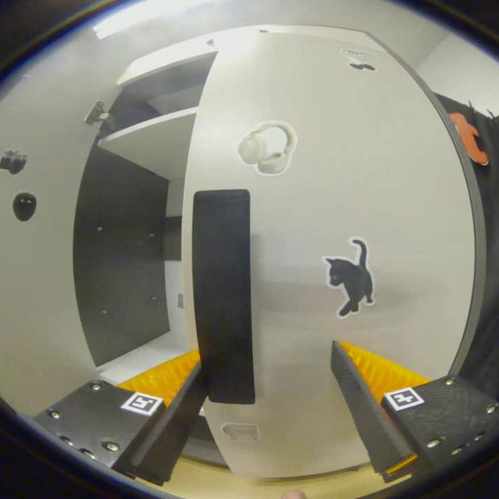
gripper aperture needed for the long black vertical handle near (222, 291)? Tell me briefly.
Approximately 1.2 inches.
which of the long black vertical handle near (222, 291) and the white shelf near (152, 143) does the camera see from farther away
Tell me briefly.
The white shelf.
